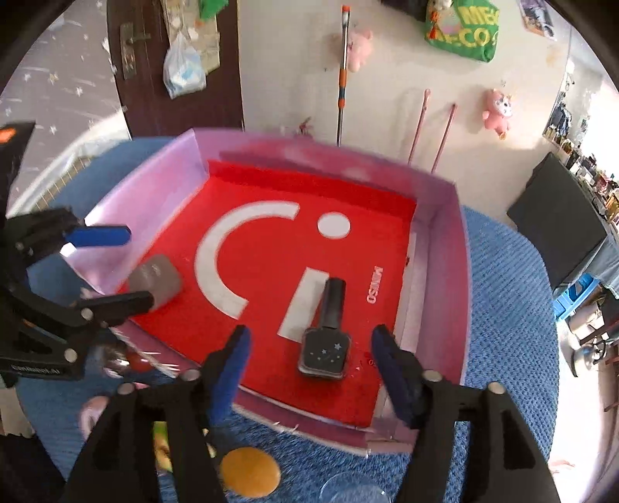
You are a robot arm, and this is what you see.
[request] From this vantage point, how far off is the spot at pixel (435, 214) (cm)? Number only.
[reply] 21.8
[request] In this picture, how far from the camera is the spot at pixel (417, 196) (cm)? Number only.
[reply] 21.7
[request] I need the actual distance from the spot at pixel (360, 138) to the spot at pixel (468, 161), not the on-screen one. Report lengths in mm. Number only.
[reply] 628
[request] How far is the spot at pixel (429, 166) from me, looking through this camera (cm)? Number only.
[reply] 112.8
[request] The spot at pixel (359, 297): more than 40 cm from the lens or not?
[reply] no
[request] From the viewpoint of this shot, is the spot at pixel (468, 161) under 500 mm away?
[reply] no
